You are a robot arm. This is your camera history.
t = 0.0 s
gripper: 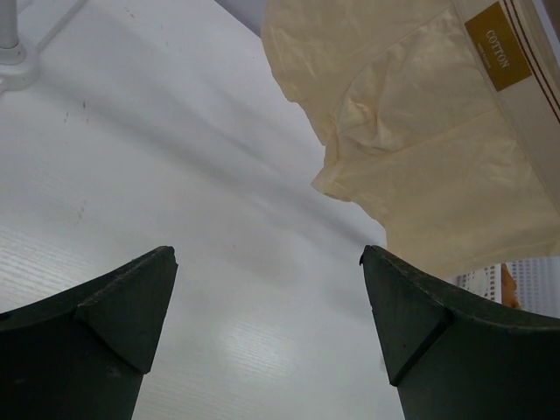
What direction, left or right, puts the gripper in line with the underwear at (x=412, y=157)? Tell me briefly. Right, that's it.
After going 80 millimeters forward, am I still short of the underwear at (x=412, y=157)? yes
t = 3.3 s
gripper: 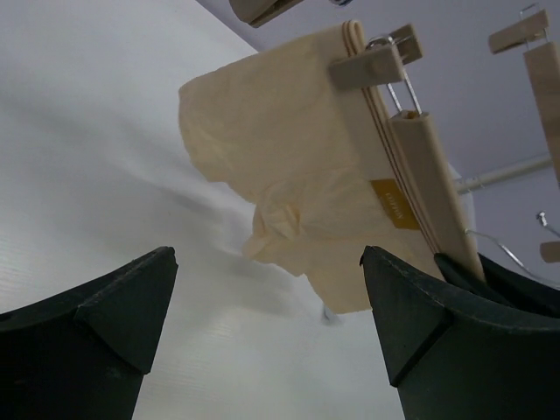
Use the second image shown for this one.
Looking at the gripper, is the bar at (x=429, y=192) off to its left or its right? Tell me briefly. My answer: right.
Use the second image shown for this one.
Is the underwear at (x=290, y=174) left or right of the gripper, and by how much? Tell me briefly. 13 millimeters to the right, roughly.
